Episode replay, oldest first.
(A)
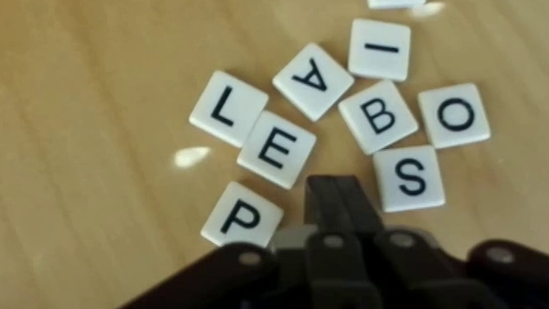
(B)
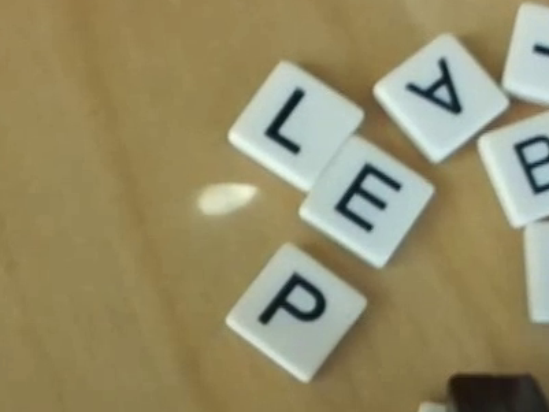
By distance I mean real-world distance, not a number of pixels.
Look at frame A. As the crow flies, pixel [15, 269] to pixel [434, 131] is 13 centimetres.
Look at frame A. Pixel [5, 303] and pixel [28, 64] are 7 centimetres apart.
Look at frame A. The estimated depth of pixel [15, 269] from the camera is 17 centimetres.
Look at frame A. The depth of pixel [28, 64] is 18 centimetres.
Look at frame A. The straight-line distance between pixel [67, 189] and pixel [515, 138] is 14 centimetres.
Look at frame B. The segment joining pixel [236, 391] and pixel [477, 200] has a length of 6 centimetres.
